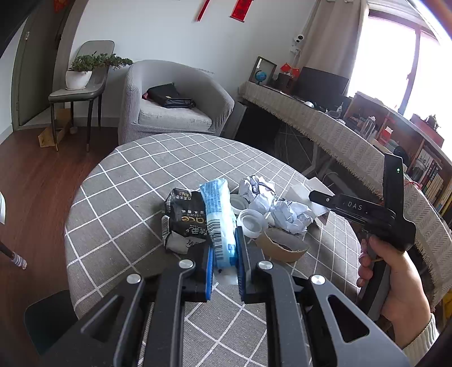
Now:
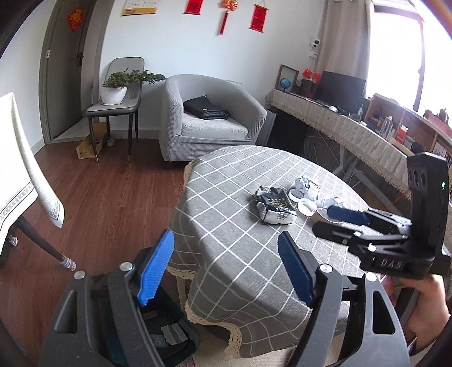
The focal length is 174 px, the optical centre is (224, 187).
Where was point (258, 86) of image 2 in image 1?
[232, 78]
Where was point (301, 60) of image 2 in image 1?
[281, 55]
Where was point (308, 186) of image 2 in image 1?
[257, 192]
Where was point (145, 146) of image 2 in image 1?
[106, 135]
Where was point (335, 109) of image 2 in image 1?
[311, 105]
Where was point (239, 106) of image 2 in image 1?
[206, 96]
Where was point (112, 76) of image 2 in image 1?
[77, 59]
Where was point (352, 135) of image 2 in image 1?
[327, 133]
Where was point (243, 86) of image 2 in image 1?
[214, 75]
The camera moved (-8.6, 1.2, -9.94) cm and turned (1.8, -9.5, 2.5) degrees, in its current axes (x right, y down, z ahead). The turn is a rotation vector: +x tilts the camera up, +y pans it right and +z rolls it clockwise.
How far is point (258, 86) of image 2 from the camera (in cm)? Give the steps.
Same point in image 1: (232, 78)
Lens distortion: too large to triangulate
Depth by eye ≈ 154.2 cm
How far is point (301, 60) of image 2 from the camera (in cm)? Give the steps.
Same point in image 1: (281, 55)
Lens distortion: too large to triangulate
Depth by eye ≈ 139.9 cm
